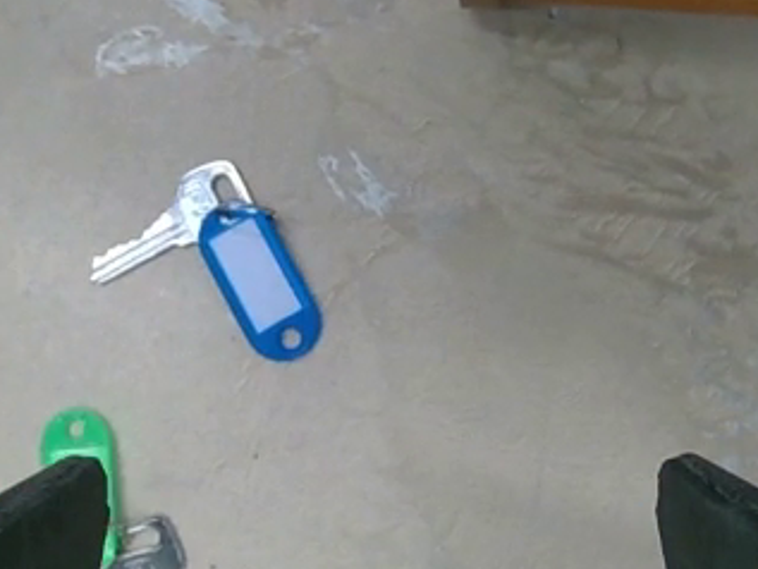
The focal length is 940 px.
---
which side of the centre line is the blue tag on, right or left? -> left
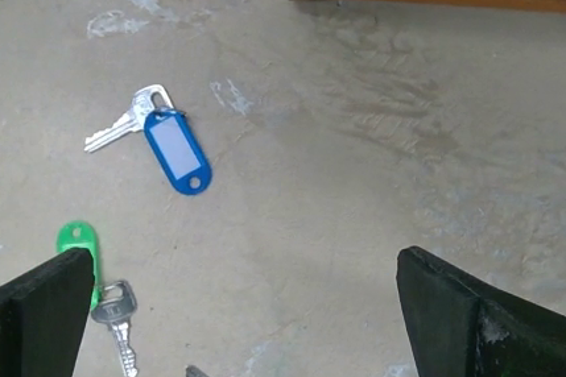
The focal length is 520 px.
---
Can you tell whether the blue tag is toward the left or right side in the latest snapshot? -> left
